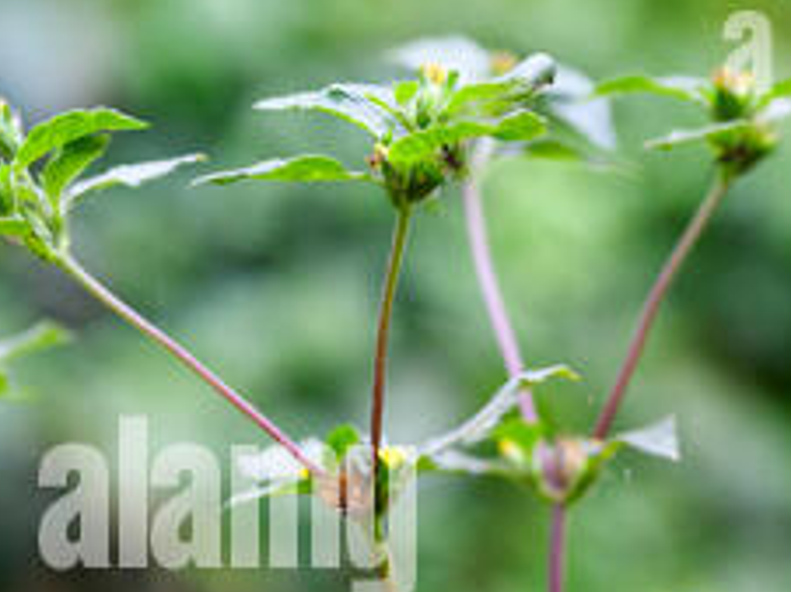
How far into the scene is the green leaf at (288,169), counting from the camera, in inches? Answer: approx. 11.7in
